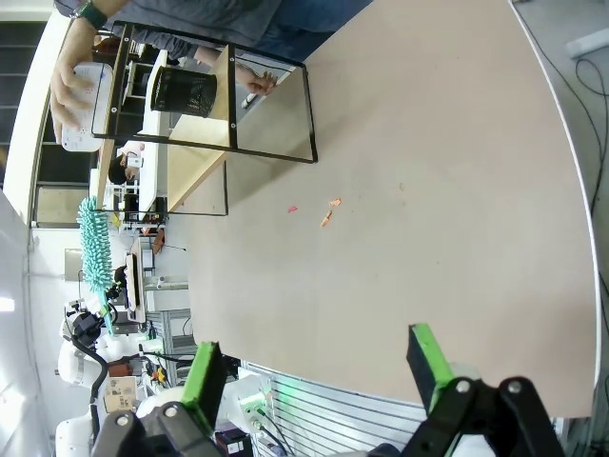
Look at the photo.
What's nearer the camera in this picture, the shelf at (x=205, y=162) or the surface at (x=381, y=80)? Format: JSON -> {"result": "surface at (x=381, y=80)"}
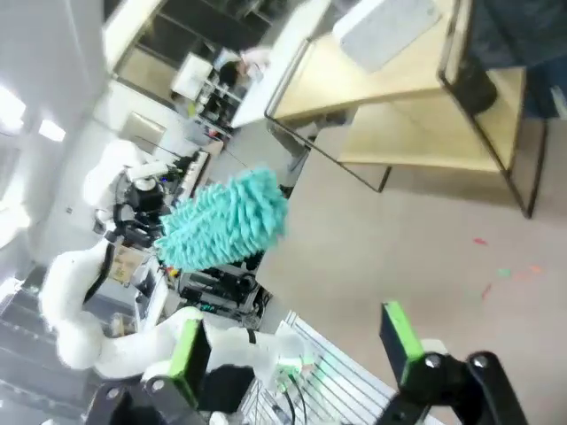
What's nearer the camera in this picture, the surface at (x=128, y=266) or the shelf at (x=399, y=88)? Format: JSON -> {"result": "shelf at (x=399, y=88)"}
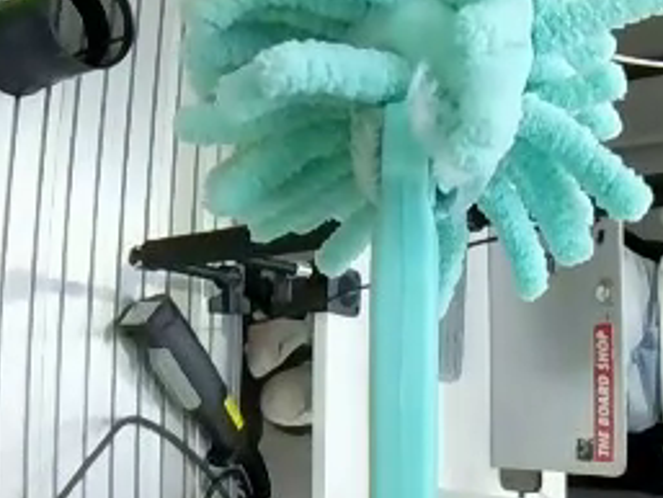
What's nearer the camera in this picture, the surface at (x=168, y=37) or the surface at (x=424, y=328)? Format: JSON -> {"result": "surface at (x=424, y=328)"}
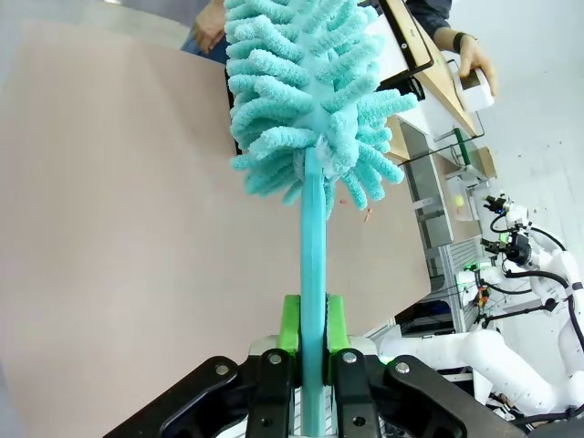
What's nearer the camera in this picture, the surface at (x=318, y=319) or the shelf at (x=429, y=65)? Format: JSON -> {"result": "surface at (x=318, y=319)"}
